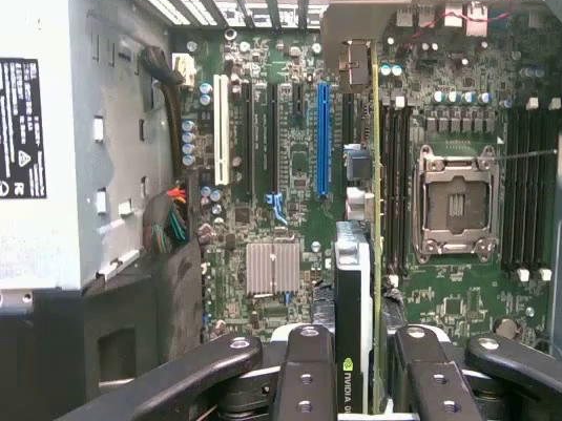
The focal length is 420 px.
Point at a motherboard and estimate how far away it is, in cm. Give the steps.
Position in the image: (278, 145)
Opposite edges: (198, 177), (553, 177)
Span in the image = 553 - 198 = 355 px
Physical span ~ 30.6 cm
Depth = focal length * physical span / span in the image = 420 * 30.6 / 355 = 36.2 cm
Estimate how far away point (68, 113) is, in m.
0.191
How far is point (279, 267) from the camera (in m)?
0.347
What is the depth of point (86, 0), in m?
0.204
